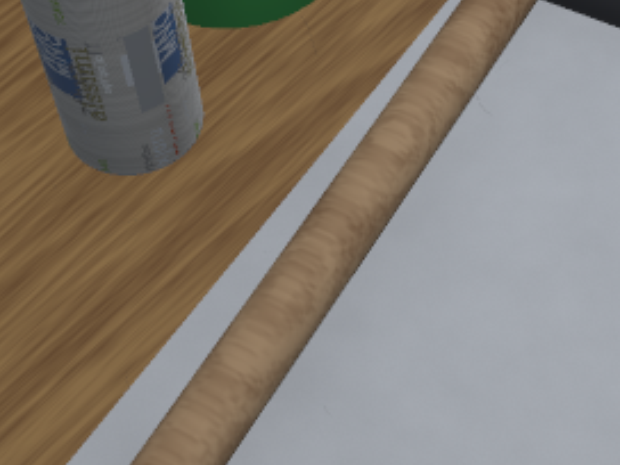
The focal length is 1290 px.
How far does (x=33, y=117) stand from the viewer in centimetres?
50.9

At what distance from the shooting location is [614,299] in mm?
444

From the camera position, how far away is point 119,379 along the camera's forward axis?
439 millimetres

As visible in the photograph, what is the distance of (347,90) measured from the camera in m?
0.509

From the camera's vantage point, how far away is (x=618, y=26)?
50.8 centimetres

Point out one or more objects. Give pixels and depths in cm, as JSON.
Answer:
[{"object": "hammer", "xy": [338, 235], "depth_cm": 43.6}]

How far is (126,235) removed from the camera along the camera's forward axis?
1.554 ft

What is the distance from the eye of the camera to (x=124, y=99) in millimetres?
451

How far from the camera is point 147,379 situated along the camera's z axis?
437mm
